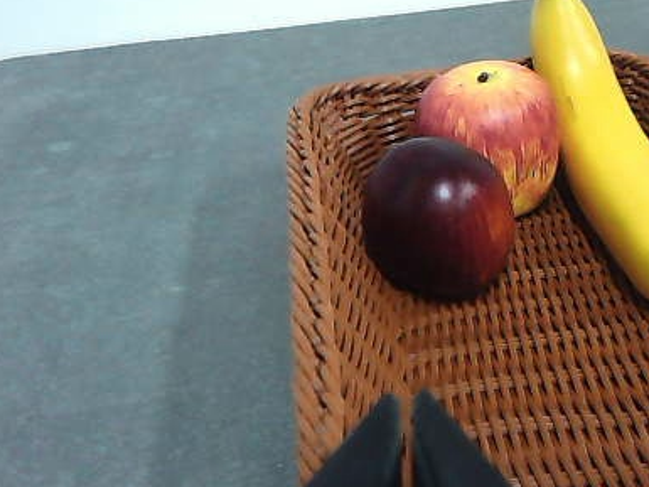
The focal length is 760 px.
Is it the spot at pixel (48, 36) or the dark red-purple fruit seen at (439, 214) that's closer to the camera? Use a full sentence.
Of the spot at pixel (48, 36) and the dark red-purple fruit seen at (439, 214), the lower depth value goes to the dark red-purple fruit seen at (439, 214).

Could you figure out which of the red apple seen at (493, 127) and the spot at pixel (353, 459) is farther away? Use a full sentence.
Depth comparison of the red apple seen at (493, 127) and the spot at pixel (353, 459): the farther is the red apple seen at (493, 127).

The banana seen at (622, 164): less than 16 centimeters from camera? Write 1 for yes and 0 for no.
0

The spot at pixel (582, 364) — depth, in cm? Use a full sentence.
The estimated depth of the spot at pixel (582, 364) from the camera is 28.4 centimeters.

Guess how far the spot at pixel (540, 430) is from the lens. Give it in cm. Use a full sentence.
Measured from the camera, the spot at pixel (540, 430) is 26.2 centimeters away.

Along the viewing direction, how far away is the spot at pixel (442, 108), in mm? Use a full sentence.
The camera sees the spot at pixel (442, 108) at a depth of 345 millimeters.

